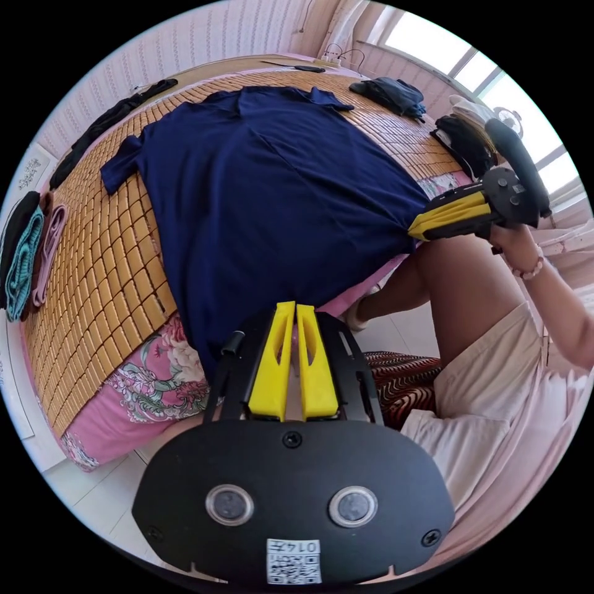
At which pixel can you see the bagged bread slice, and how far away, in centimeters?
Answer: The camera can't see the bagged bread slice from here.
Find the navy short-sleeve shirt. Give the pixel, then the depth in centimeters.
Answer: (273,180), 20.6 cm
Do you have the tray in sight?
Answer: no
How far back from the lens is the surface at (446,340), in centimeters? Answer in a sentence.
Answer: As far as I can tell, the surface at (446,340) is 25.5 cm from the camera.
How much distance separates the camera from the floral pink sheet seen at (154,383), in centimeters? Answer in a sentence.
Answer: The range from the camera to the floral pink sheet seen at (154,383) is 15.8 cm.
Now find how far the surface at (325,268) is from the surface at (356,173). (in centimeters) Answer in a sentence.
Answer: The distance separating the surface at (356,173) and the surface at (325,268) is roughly 18.7 cm.
